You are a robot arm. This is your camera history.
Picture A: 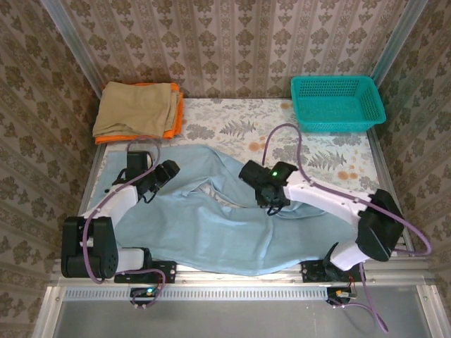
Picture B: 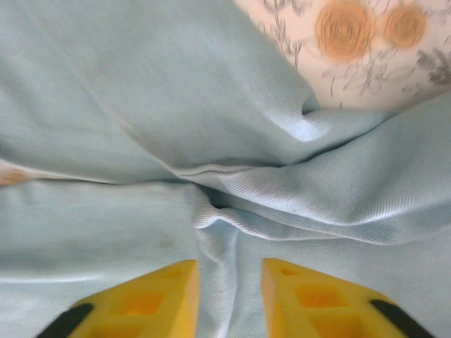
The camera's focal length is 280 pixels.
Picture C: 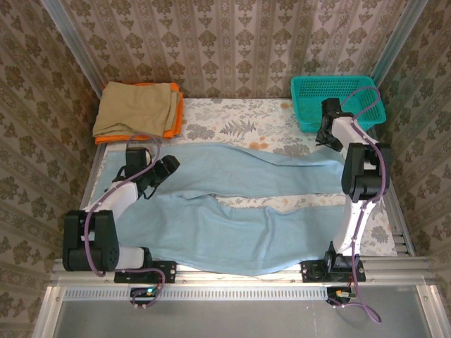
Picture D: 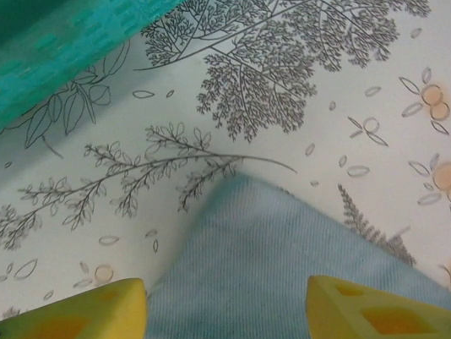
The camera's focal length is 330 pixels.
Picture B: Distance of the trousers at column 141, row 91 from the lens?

Approx. 17.4 cm

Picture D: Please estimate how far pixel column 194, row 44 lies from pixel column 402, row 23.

Approx. 9.3 cm

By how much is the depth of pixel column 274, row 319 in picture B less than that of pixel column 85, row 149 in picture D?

6.2 cm

